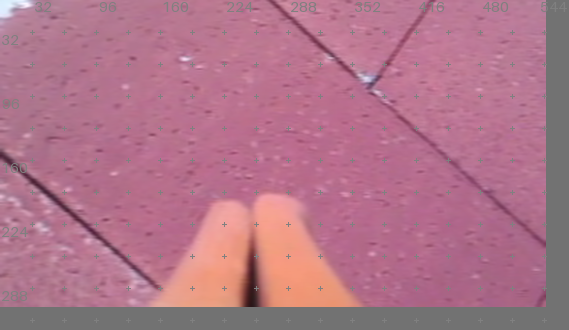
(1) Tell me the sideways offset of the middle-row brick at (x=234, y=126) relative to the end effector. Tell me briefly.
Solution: It's 8mm left.
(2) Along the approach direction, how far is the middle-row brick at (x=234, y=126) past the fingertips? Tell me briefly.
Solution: It's 144mm.
